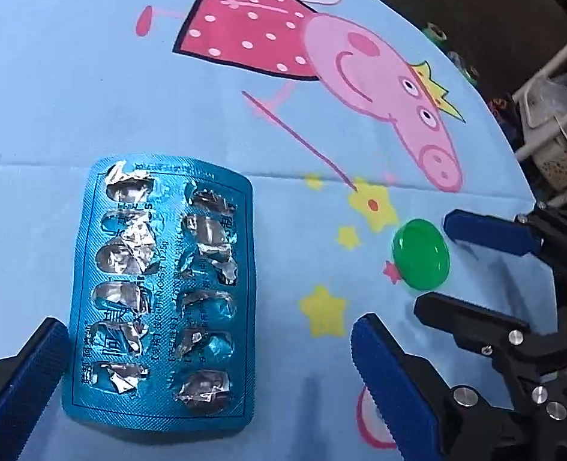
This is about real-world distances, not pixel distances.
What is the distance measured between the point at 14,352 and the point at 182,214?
0.079 metres

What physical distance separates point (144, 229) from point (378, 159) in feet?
0.463

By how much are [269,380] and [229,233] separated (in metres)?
0.058

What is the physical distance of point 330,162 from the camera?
189 millimetres

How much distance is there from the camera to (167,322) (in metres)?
0.112

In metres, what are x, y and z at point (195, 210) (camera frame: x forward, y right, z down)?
(0.129, -0.032, -0.007)

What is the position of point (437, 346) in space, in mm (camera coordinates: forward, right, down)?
(176, 84, 60)

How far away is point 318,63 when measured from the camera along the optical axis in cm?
22.1

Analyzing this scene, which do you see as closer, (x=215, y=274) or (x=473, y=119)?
(x=215, y=274)

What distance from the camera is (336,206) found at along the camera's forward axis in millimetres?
180

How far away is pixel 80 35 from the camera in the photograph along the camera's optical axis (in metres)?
0.155

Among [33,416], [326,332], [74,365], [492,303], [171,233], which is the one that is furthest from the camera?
[492,303]

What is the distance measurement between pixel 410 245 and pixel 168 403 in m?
0.137

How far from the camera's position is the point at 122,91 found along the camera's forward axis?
15.3cm

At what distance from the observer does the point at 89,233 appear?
4.55 inches

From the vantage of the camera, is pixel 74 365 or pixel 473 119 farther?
pixel 473 119

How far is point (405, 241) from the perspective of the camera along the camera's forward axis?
7.22 inches

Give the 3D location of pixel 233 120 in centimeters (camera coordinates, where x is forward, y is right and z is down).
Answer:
(17.3, -2.3, -5.3)

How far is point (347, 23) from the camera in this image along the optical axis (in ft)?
0.858

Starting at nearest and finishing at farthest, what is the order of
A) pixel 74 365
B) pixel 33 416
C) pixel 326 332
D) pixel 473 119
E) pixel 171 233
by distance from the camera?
pixel 33 416
pixel 74 365
pixel 171 233
pixel 326 332
pixel 473 119

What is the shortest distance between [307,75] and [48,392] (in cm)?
20.8

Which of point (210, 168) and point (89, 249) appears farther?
point (210, 168)

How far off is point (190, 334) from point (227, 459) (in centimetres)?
5.2
